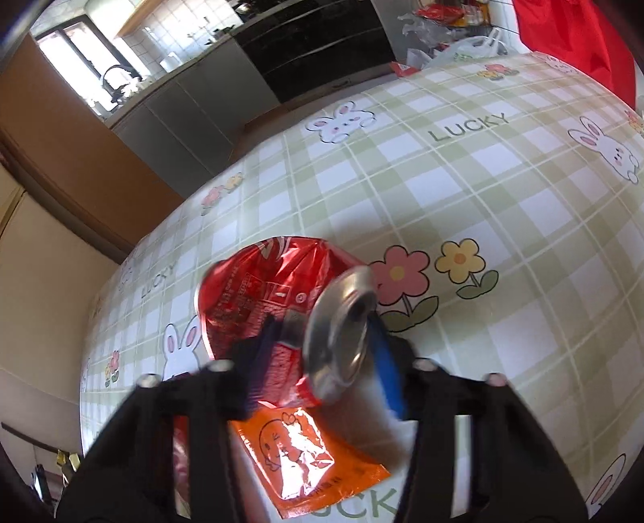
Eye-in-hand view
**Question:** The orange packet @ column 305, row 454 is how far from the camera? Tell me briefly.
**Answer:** Looks like 99 mm.

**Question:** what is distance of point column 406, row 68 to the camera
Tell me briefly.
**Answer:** It's about 875 mm away.

